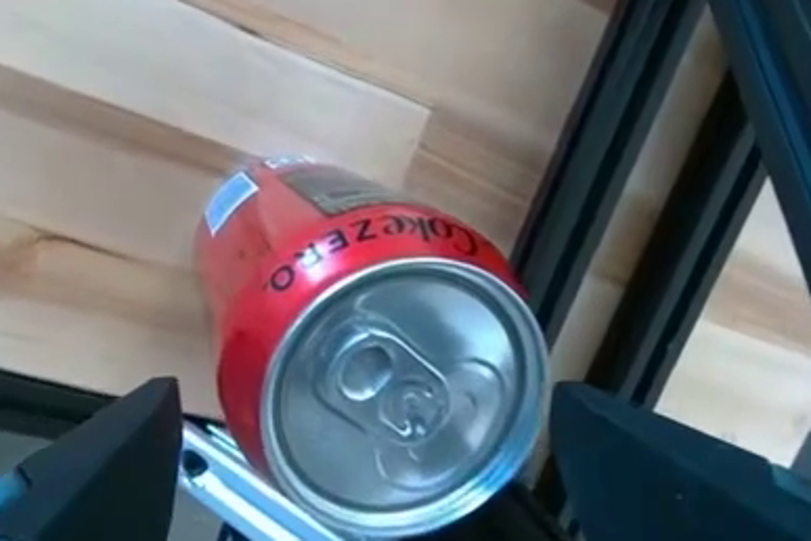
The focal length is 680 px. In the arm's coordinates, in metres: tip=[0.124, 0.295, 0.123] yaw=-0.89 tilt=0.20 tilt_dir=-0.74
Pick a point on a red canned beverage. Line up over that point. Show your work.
Red canned beverage: pixel (348, 311)
Spot straight below the gripper: (363, 372)
Error right in the picture ≈ -0.003 m
Error up in the picture ≈ 0.013 m
Picture right, in the arm's axes = (cos(yaw), sin(yaw)) = (cos(-0.89), sin(-0.89)) = (0.629, -0.777)
Picture up, in the arm's axes = (-sin(yaw), cos(yaw)) = (0.777, 0.629)
Move = error right * picture right + error up * picture up = -0.003 * (0.629, -0.777) + 0.013 * (0.777, 0.629) = (0.008, 0.011) m
Target = tip + move = (0.124, 0.295) + (0.008, 0.011) = (0.132, 0.306) m
Distance to move = sqrt(0.008^2 + 0.011^2) = 0.014 m
Lined up to begin with (within 0.02 m)? 0.014 < 0.02, so yes
